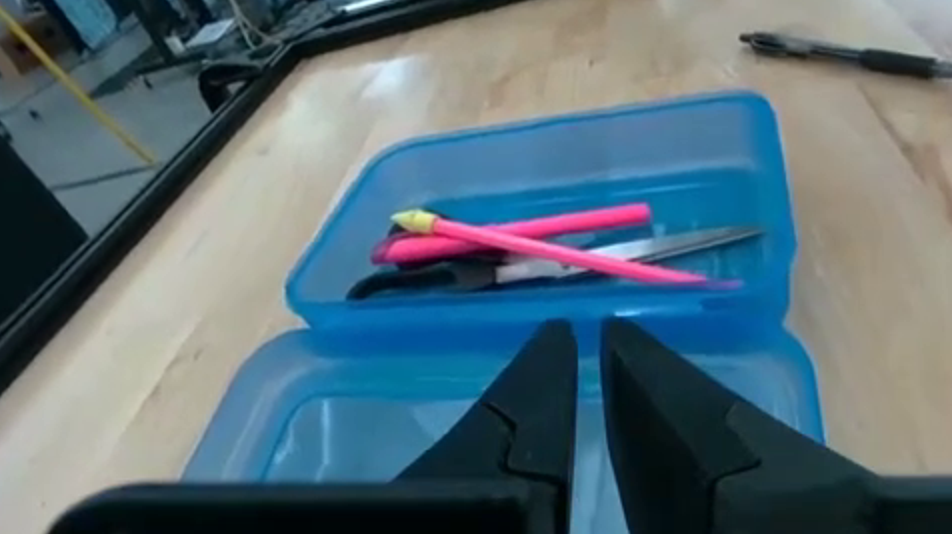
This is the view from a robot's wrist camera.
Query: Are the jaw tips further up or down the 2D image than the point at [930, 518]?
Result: Up.
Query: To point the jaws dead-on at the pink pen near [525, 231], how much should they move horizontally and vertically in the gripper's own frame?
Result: 0.8 cm to the left; 5.3 cm down.
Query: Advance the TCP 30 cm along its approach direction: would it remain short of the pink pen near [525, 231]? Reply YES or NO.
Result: NO.
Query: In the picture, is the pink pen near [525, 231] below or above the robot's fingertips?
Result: Above.
